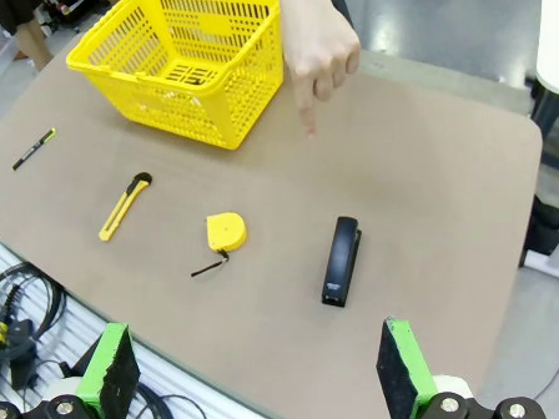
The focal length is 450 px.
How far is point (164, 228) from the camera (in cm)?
73.6
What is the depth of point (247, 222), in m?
0.70
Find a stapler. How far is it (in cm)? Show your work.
Location: (342, 261)
Edge pixels: (332, 304), (351, 217)
Span in pixels = √((351 − 332)² + (304 − 217)²) = 89 px
Real span ≈ 12.0 cm
Depth = focal length × real span ÷ span in pixels = 450 × 12.0 ÷ 89 = 60.7 cm
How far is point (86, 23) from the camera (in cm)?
297.1
